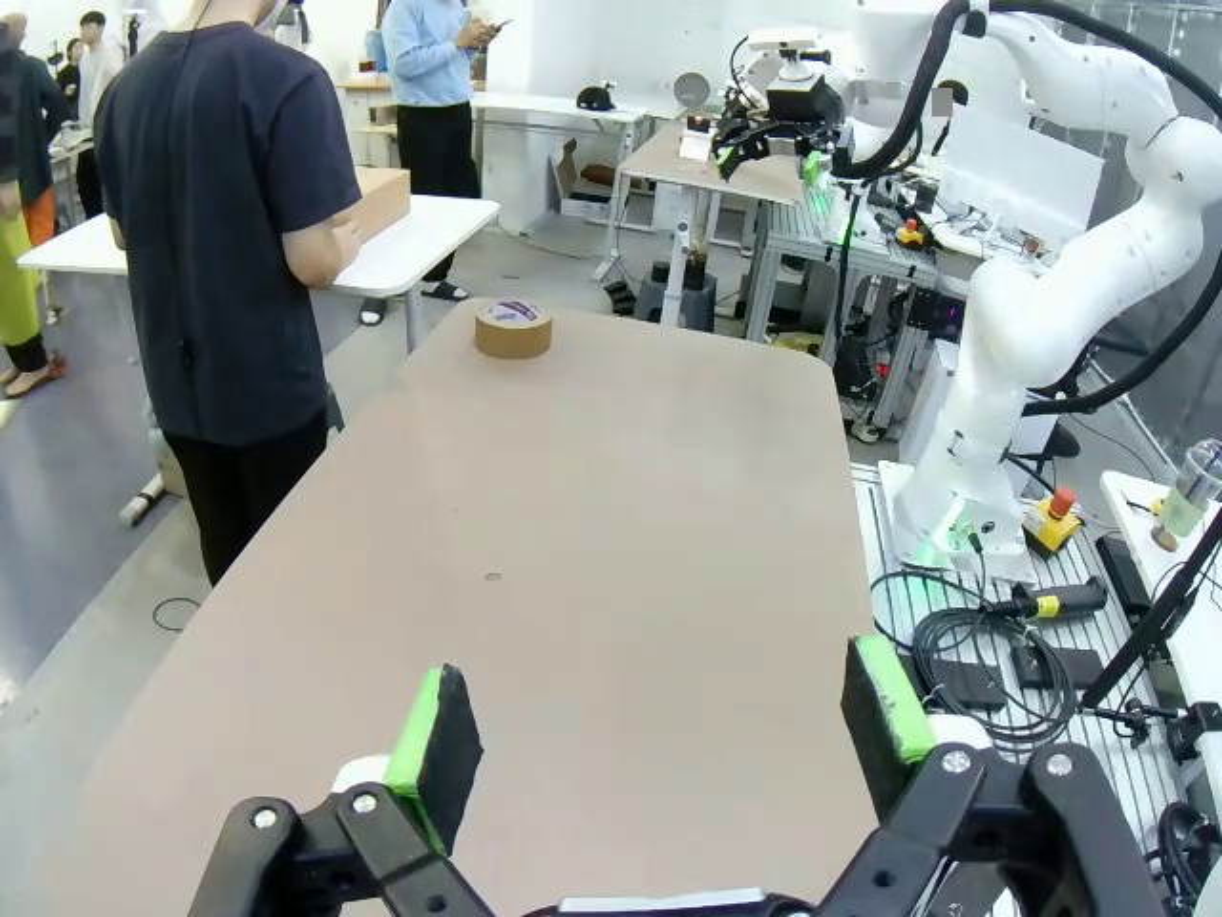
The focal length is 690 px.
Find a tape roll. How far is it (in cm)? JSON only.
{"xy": [510, 329], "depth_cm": 91.5}
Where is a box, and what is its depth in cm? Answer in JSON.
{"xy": [384, 205], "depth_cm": 134.5}
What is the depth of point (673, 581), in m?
0.631
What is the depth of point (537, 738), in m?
0.486
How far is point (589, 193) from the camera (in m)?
4.851
